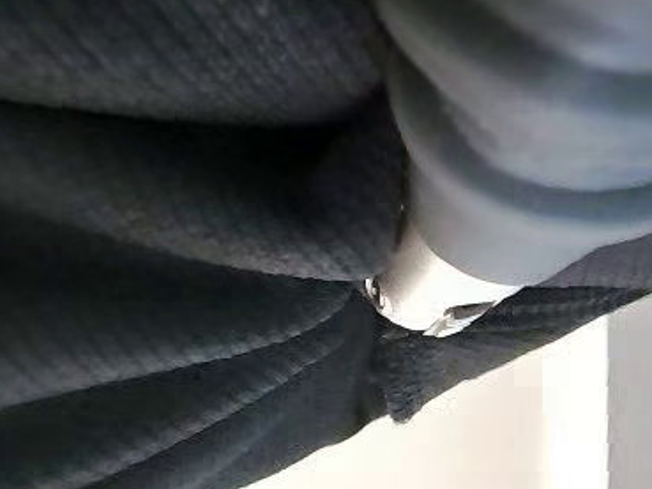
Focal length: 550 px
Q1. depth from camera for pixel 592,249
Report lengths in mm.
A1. It's about 82mm away.

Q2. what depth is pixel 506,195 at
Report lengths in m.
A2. It's roughly 0.068m from the lens.

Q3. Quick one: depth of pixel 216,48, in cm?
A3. 6.5cm.

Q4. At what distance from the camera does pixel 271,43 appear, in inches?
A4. That's 2.6in.

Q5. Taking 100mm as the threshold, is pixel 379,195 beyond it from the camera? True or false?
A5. false

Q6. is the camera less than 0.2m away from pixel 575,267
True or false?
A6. true

